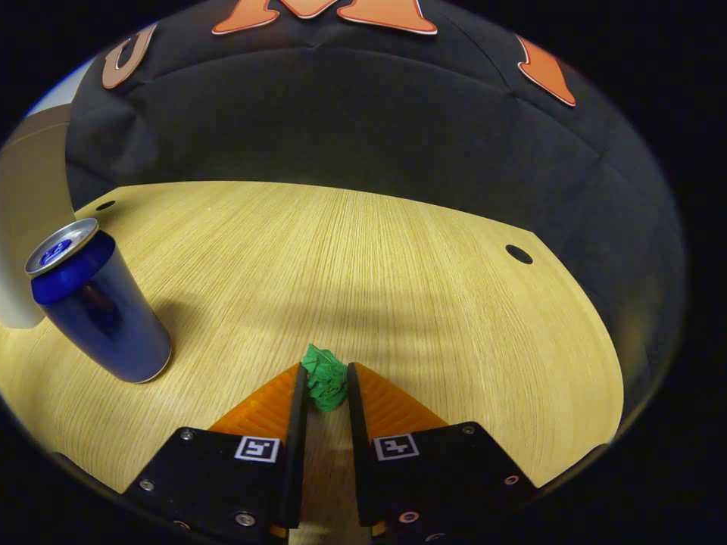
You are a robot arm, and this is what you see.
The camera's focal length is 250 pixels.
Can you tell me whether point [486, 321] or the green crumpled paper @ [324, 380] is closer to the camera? the green crumpled paper @ [324, 380]
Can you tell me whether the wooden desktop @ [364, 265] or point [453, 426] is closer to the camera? point [453, 426]
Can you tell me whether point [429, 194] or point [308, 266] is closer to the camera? point [308, 266]
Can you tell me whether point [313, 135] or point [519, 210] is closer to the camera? point [313, 135]
